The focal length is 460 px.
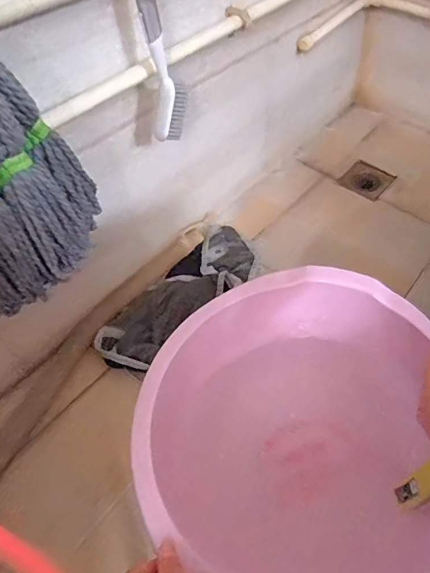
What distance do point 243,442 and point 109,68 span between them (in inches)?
19.58

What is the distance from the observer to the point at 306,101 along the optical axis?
1090 mm

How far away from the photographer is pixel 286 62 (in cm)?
94.6

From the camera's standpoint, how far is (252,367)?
0.637 m

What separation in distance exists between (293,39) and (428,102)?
44.4 centimetres

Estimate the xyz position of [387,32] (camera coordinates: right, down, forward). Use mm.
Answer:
(408, -599, 999)

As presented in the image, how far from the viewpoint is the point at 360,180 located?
100.0 cm

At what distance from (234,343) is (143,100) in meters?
0.357

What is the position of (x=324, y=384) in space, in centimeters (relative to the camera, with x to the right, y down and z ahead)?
(15.8, 13.6, 63.0)

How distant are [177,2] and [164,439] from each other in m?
0.562

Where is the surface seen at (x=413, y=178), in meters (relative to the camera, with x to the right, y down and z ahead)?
(0.452, -0.245, 0.964)

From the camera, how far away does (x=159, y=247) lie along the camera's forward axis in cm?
82.1

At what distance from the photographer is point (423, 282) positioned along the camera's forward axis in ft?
2.428

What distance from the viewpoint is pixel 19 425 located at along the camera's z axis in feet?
2.262

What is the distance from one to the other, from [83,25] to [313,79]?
2.335ft

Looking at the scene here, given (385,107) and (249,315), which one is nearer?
(249,315)

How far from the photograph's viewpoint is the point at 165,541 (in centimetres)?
43.0

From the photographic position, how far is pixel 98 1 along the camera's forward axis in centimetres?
51.0

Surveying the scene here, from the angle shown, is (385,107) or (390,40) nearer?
(390,40)

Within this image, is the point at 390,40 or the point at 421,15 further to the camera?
the point at 390,40

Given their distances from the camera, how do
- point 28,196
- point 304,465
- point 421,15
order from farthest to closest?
point 421,15
point 304,465
point 28,196

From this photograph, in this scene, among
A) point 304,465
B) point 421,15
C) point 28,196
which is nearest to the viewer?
point 28,196

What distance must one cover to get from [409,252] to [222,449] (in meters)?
0.564
